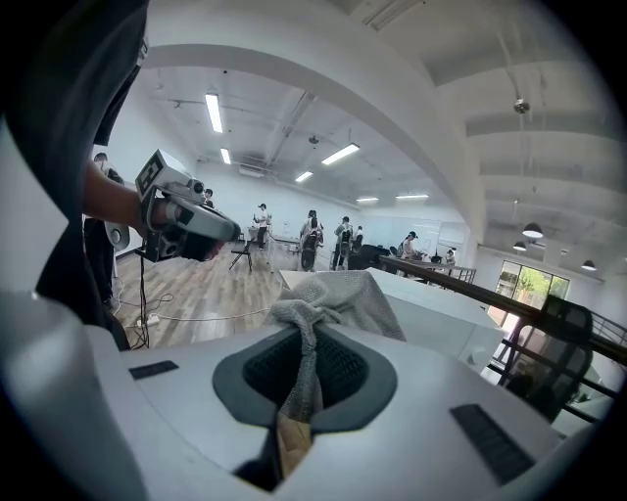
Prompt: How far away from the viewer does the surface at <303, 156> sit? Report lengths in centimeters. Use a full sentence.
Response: Seen from the camera, the surface at <303, 156> lies at a depth of 452.0 centimeters.

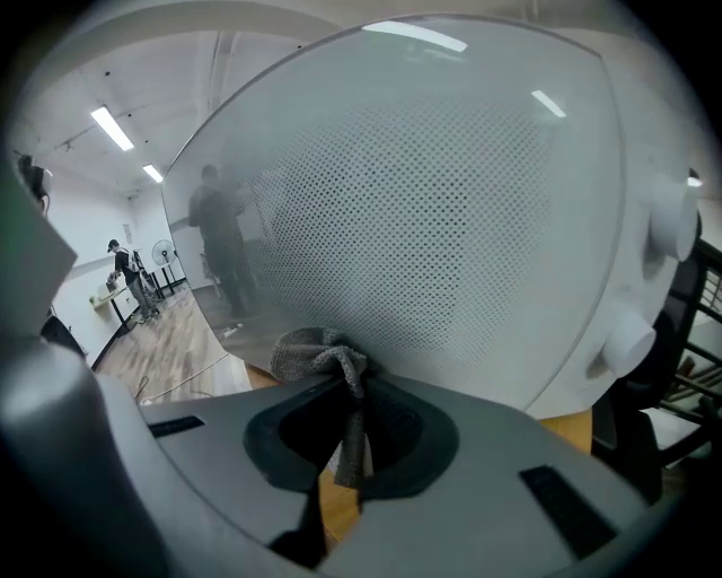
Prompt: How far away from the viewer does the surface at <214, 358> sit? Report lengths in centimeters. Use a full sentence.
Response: Seen from the camera, the surface at <214, 358> lies at a depth of 118.4 centimeters.

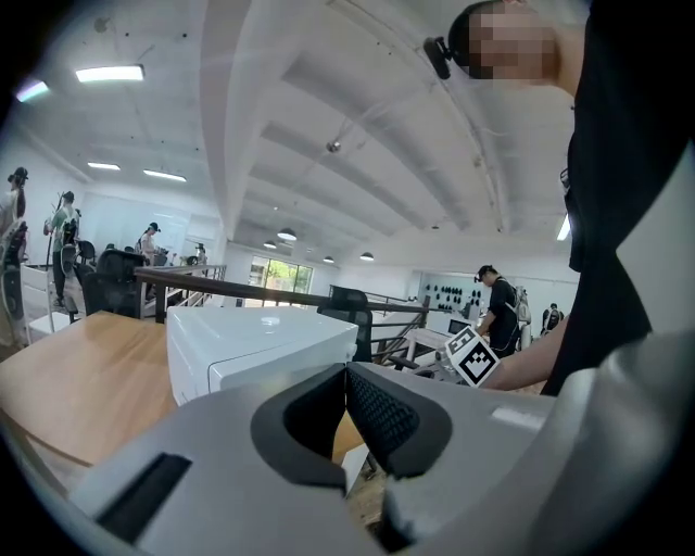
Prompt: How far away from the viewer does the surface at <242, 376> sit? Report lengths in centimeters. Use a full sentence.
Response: Seen from the camera, the surface at <242, 376> lies at a depth of 16.8 centimeters.

